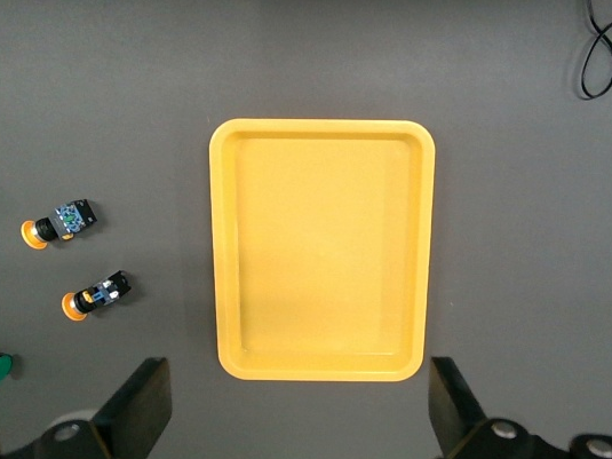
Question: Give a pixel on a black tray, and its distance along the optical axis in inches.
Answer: I'd need a view that shows the black tray, and this one doesn't.

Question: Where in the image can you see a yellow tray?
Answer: (319, 251)

